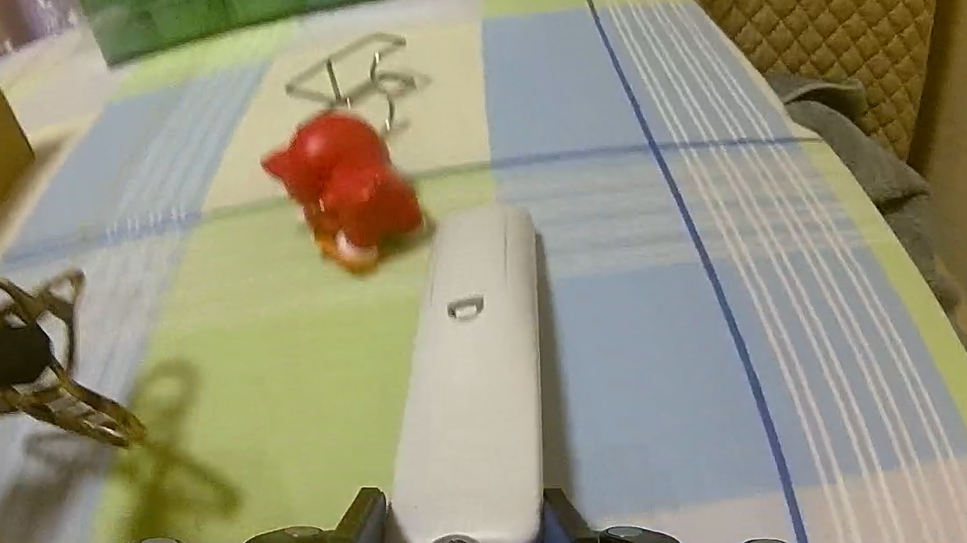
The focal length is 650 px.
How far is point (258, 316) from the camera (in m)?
0.251
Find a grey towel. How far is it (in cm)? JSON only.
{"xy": [832, 110], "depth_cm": 54.3}
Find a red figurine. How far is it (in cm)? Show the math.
Position in the image: (334, 169)
Edges: (305, 218), (390, 160)
Span in pixels = sqrt((390 - 305)**2 + (218 - 160)**2) = 103 px
Actual span ~ 4.3 cm
Depth = focal length * actual span / span in pixels = 650 * 4.3 / 103 = 27.1 cm
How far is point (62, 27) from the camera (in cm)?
132.4
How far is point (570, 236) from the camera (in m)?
0.253
